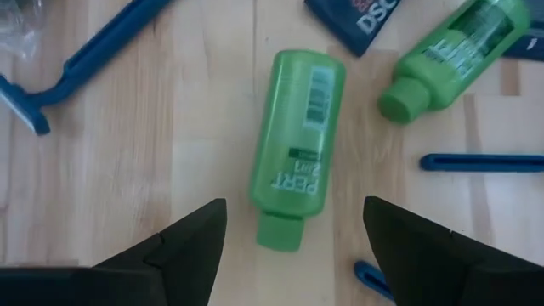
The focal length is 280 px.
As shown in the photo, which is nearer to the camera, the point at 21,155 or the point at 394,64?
the point at 21,155

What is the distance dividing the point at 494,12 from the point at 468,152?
8.2 centimetres

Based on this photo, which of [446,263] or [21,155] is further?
[21,155]

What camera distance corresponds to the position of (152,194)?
14.5cm

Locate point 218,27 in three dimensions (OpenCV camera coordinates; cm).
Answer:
(-3.2, -7.3, 15.7)

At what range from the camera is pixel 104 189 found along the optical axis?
0.465 feet

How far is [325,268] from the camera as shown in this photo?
0.158m

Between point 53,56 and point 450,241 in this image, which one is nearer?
point 450,241

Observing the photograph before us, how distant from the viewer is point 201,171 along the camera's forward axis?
5.91 inches

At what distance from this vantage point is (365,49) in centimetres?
16.4

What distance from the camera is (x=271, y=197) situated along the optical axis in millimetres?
128

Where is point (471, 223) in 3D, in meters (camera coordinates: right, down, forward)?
(0.125, 0.043, 0.172)

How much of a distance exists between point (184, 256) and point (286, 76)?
0.310ft

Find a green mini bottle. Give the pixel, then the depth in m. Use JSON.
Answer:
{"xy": [295, 146], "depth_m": 0.128}

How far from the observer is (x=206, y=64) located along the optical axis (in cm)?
15.4

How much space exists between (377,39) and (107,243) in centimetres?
19.5

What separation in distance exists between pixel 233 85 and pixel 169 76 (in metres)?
0.035

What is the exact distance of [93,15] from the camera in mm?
147
